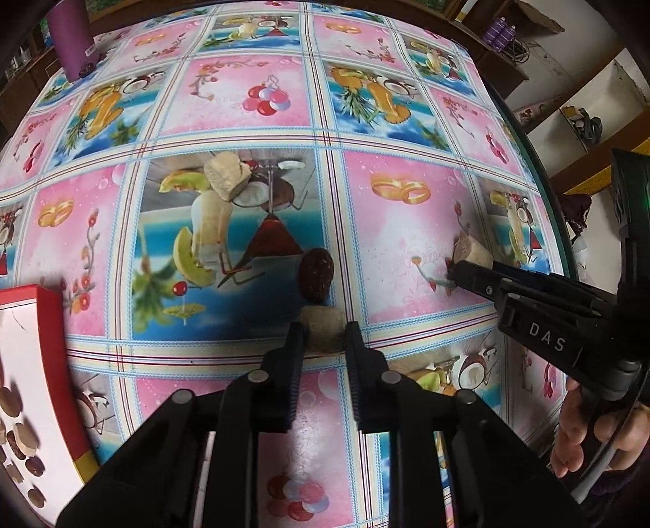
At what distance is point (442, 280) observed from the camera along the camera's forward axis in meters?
0.166

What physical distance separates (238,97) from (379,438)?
0.910 ft

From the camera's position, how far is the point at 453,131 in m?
0.222

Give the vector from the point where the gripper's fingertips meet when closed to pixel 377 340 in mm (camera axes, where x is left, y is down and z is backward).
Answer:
(-34, 9, -14)

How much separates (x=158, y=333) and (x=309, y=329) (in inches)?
3.46

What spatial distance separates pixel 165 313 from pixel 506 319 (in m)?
0.173

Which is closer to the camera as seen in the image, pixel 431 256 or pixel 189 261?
pixel 189 261

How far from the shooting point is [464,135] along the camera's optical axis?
226 mm

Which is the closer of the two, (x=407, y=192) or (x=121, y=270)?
(x=121, y=270)

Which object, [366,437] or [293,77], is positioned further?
[293,77]

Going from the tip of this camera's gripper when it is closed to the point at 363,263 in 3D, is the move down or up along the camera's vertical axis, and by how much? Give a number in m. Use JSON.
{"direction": "up", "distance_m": 0.037}

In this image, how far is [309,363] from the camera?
5.20 inches

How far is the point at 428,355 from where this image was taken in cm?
15.0

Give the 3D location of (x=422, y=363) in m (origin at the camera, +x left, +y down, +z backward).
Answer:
(-0.066, 0.063, -0.147)

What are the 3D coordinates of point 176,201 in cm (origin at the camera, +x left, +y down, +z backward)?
(9.4, -4.2, -13.7)

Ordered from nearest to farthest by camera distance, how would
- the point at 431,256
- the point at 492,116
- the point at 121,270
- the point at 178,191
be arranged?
the point at 121,270
the point at 178,191
the point at 431,256
the point at 492,116

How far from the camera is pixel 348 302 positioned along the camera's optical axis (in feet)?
0.481

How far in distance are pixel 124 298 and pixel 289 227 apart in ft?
0.374

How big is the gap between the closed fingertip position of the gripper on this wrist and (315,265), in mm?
36

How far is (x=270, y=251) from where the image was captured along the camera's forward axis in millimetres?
143

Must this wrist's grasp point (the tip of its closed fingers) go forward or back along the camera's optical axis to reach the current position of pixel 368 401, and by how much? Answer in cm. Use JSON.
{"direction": "back", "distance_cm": 5.9}

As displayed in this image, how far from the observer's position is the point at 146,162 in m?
0.137

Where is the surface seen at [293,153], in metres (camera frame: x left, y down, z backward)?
(0.020, -0.081, -0.163)

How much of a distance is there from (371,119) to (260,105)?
97mm

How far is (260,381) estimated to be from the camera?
0.246ft

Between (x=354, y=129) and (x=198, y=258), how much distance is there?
154 mm

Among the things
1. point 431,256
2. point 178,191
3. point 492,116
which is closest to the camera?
point 178,191
